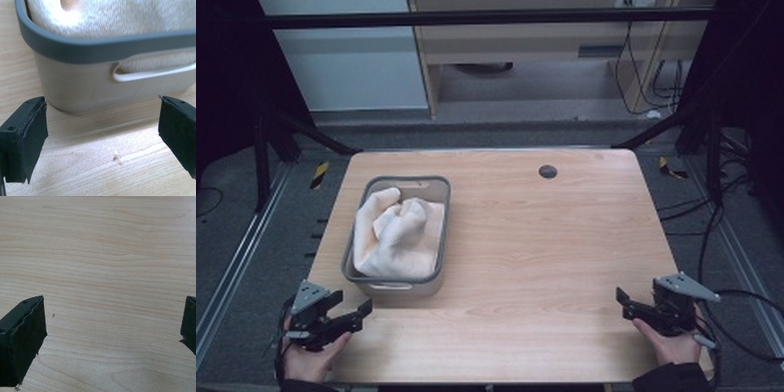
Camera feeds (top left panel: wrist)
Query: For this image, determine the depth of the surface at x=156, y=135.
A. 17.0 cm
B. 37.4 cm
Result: A.
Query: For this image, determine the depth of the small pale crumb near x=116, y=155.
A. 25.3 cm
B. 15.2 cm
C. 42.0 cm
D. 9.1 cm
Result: B.
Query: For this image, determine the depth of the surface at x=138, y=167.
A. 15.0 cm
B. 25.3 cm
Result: A.
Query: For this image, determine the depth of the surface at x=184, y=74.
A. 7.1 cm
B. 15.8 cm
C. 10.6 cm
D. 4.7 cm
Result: B.
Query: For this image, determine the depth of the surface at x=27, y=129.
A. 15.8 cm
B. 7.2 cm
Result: B.
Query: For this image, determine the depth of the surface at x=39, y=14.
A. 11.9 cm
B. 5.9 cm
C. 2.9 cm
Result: A.
